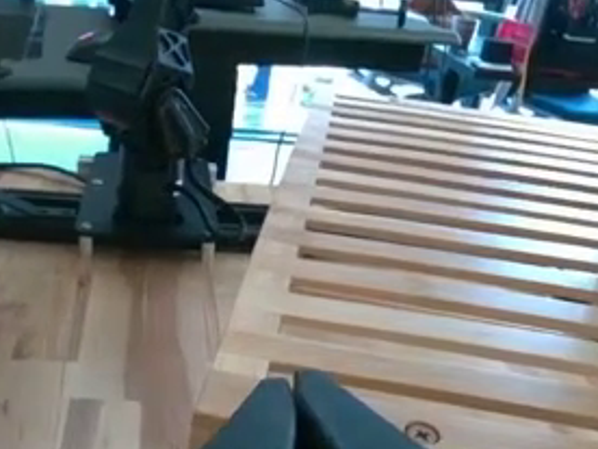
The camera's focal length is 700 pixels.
Q1. Is the point at <568, 376> more remote from the camera than the point at <42, 198>? Return a boolean.
A1. false

Q2. Which lies at a shorter distance from the camera: the point at <388, 250> or the point at <157, 176>? Reply in plain English.
A2. Checking the point at <388, 250> against the point at <157, 176>, the one with less depth is the point at <388, 250>.

Q3. What's the camera's distance to the point at <397, 339>? Reply in plain English.
A3. From where the picture was taken, the point at <397, 339> is about 22.3 cm away.

Q4. Need depth of the point at <332, 374> from the camera. Reply in plain English.
A4. The camera is separated from the point at <332, 374> by 19.9 cm.

Q5. If you measured straight from the point at <388, 250> to the point at <568, 376> with a ruler, what would you get? Reply in plain English.
A5. Measured point to point, the point at <388, 250> and the point at <568, 376> are 8.6 cm apart.

Q6. Tell me the distance between the point at <157, 176> and the point at <332, 374>. Reply in plain English.
A6. The segment joining the point at <157, 176> and the point at <332, 374> has a length of 44.4 cm.

